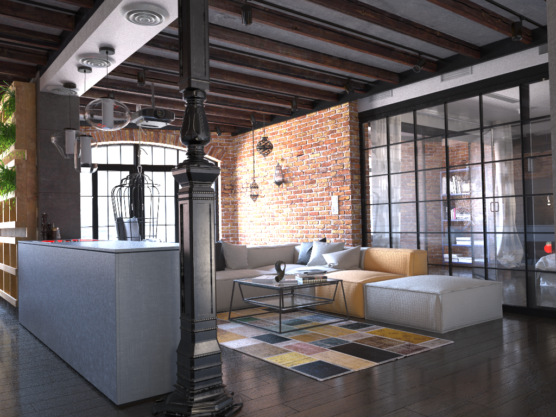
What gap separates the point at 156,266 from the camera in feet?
8.90

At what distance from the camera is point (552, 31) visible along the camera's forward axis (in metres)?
1.02

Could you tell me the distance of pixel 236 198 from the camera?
343 inches

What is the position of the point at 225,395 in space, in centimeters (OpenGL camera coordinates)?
(-28, -96, -253)

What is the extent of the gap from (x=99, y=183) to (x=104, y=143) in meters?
37.9

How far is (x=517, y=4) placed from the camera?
13.0 feet

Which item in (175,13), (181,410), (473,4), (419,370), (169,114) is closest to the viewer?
(181,410)

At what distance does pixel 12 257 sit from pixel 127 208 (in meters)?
40.5

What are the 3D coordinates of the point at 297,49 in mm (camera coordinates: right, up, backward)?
(192, 1617, -4793)

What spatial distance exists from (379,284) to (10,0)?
3.95 m

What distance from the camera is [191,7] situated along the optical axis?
2.54m

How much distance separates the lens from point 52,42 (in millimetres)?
4381

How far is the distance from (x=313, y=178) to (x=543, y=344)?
13.2 feet

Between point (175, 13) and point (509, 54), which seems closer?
point (175, 13)

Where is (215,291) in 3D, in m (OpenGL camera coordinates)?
(-0.33, -0.42, -2.56)

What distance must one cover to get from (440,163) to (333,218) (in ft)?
5.60

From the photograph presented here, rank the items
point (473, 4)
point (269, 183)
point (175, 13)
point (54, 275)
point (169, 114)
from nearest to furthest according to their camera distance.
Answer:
point (175, 13), point (54, 275), point (473, 4), point (169, 114), point (269, 183)

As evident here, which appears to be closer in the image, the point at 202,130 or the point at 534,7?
the point at 202,130

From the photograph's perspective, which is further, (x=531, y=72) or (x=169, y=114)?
(x=169, y=114)

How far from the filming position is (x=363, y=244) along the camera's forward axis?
6.52 meters

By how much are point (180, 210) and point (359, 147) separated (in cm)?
440

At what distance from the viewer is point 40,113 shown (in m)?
5.09

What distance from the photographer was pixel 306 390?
276 cm
